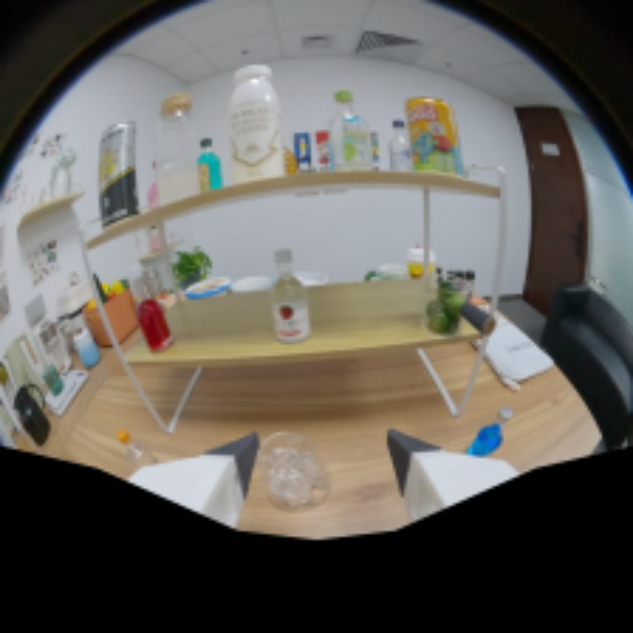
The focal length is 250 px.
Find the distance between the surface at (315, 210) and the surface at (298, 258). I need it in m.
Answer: Close to 0.433 metres.
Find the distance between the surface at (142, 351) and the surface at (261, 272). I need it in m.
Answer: Close to 1.890 metres.
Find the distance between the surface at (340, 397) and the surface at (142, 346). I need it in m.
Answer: Close to 0.326 metres.
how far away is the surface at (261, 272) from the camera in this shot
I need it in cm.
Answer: Maybe 209.7 centimetres.
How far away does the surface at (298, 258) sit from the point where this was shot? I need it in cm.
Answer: Looks like 204.7 centimetres.
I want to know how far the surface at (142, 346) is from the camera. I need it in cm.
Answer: It's roughly 29.0 centimetres from the lens.
